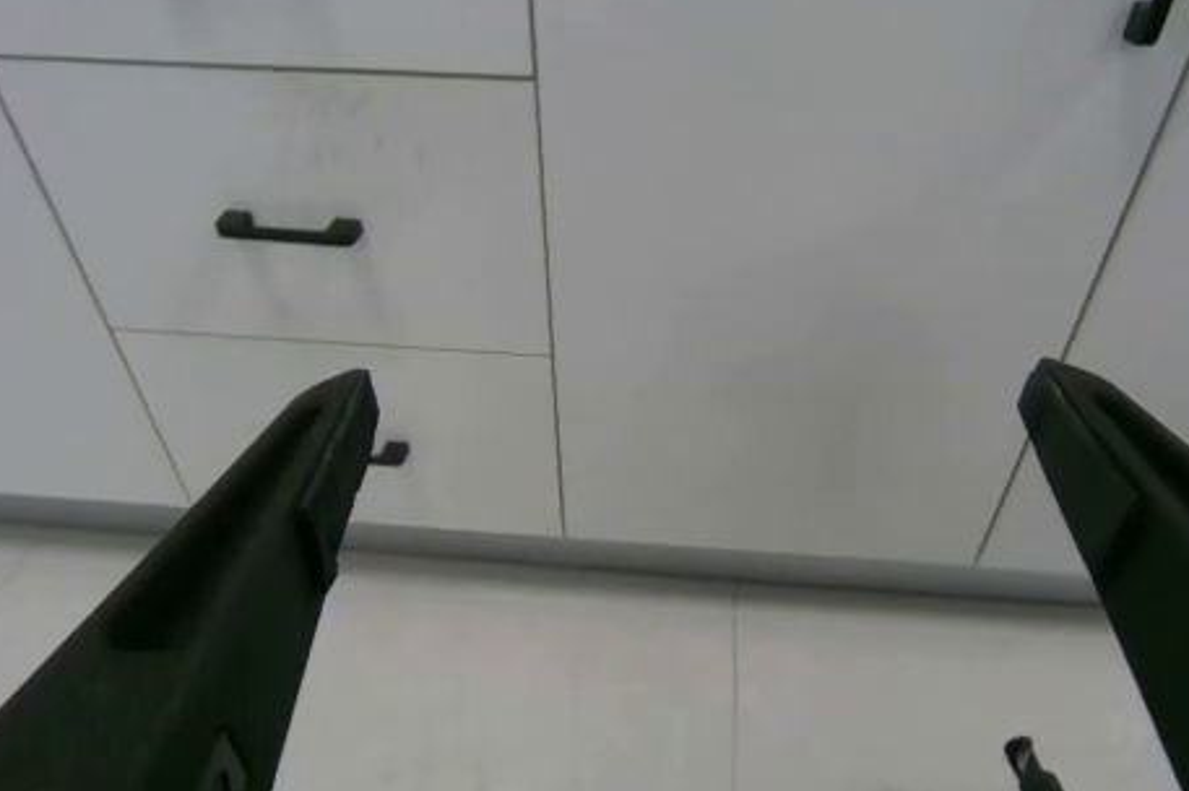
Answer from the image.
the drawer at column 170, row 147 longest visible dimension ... 37 centimetres.
